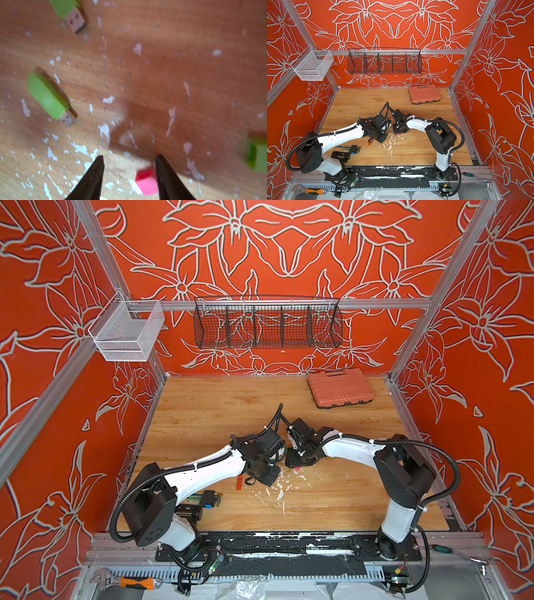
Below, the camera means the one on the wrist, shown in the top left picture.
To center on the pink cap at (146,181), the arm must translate right.
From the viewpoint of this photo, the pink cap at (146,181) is 9.9 cm away.
